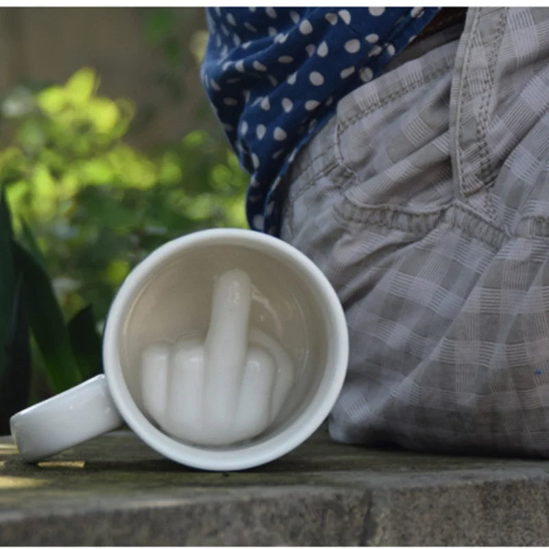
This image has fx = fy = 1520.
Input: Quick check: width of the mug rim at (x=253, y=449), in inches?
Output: ~3.4 inches.
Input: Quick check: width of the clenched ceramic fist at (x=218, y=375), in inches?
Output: ~2.4 inches.
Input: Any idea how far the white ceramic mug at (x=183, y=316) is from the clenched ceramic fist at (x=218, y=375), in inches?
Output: ~1.4 inches.
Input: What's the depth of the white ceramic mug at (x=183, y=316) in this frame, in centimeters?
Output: ~56.6 centimeters.
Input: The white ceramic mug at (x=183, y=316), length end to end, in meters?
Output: ~0.127 meters.
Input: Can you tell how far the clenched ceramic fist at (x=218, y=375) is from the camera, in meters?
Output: ~0.541 meters.
